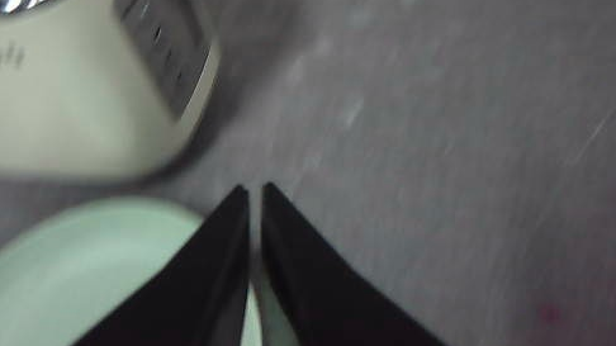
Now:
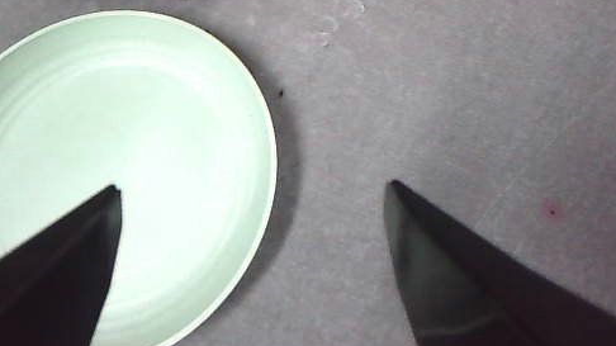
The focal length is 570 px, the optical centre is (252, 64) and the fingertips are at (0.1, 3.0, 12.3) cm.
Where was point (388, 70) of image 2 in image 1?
[355, 210]
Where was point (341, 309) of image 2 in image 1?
out of view
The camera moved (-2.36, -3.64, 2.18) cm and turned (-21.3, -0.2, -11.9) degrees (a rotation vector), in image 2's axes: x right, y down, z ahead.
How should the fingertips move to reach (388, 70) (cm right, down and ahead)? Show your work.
In image 1: (355, 210)
Lens distortion: small
With the camera's turn undone = (355, 210) rotated by (21.3, 0.2, 11.9) degrees = (344, 14)
Shift in y = 14 - 70 = -56 px
Pixels from centre = 14 - 64 = -50 px
Depth = (focal length · move down - pixels from centre · move ahead) / shift = (570 · (-3.64) - (-50) · 2.18) / (-56) = (-2074.8 - (-109)) / (-56) = -1965.8 / (-56) = 35.1 cm
Right of the camera = (x - centre x) · depth / focal length = (388 - 252) · 35.1 / 570 = 8.4 cm
Down from the camera = (y - centre y) · depth / focal length = (70 - 64) · 35.1 / 570 = 0.4 cm
From the fingertips = (right, down, depth) - fingertips = (8.4, 0.4, 35.1) - (0.1, 3.0, 12.3) = (8.3, -2.6, 22.8) cm
Between the fingers? no
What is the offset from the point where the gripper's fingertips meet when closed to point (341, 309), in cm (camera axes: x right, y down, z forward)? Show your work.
In image 1: out of view, so can't triangulate
Depth ≈ 29.5 cm
Right of the camera = (x - centre x) · depth / focal length = (341 - 252) · 29.5 / 570 = 4.6 cm
Down from the camera = (y - centre y) · depth / focal length = (309 - 64) · 29.5 / 570 = 12.7 cm
From the fingertips = (right, down, depth) - fingertips = (4.6, 12.7, 29.5) - (0.1, 3.0, 12.3) = (4.5, 9.7, 17.2) cm
Between the fingers? no
